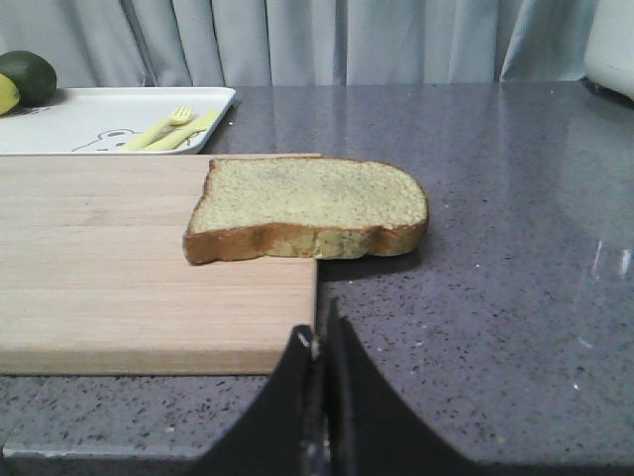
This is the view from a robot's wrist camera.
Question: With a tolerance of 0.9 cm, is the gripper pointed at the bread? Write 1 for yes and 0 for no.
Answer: 0

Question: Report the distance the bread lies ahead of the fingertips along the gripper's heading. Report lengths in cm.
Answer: That'd be 17.1 cm.

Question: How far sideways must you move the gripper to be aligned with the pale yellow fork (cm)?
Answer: Approximately 16.5 cm to the left.

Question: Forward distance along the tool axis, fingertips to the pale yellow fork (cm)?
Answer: Something like 40.5 cm.

